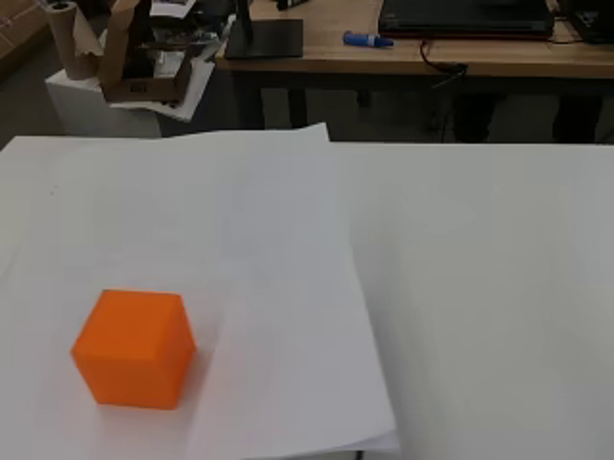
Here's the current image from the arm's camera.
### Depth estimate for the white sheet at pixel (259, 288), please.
~346 millimetres

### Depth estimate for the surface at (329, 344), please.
~312 millimetres

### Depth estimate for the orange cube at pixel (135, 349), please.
~267 millimetres

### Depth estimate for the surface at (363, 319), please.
~323 millimetres

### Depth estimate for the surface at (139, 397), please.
~282 millimetres

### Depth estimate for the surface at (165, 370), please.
~276 millimetres

